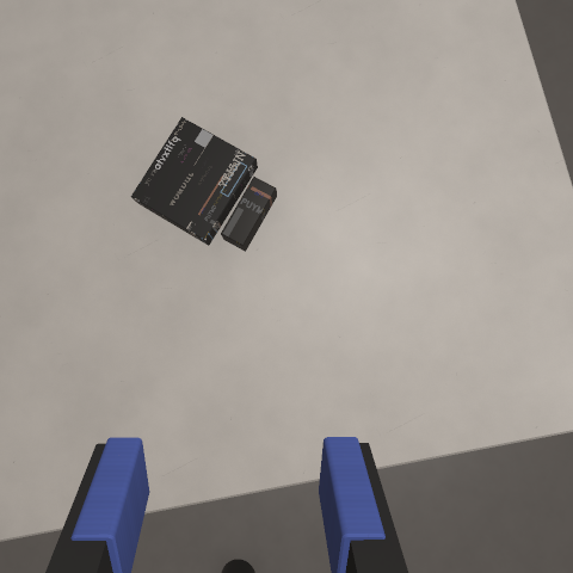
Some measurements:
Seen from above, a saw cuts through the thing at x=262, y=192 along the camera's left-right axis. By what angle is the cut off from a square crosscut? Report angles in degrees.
26
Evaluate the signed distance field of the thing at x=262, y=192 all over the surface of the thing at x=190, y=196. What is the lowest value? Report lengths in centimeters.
0.6
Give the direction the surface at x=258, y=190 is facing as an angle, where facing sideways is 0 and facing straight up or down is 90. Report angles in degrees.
90
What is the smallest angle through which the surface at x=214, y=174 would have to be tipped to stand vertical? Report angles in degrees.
90
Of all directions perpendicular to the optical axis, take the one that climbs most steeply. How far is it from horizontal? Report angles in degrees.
7
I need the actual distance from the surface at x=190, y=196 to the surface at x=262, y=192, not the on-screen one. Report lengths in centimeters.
5.7
